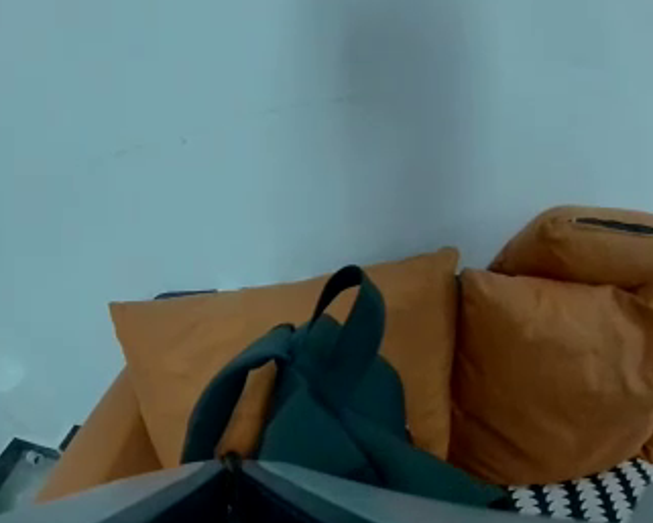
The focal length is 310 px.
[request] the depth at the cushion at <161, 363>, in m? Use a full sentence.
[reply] Relative to the camera, the cushion at <161, 363> sits at a depth of 0.39 m.
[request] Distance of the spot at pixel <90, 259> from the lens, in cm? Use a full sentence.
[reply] The distance between the lens and the spot at pixel <90, 259> is 52 cm.
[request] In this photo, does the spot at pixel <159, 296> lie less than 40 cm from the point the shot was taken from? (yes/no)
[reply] No.
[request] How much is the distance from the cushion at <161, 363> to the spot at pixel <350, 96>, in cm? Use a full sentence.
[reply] As the crow flies, the cushion at <161, 363> to the spot at pixel <350, 96> is 49 cm.
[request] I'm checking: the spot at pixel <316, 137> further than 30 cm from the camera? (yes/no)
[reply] Yes.
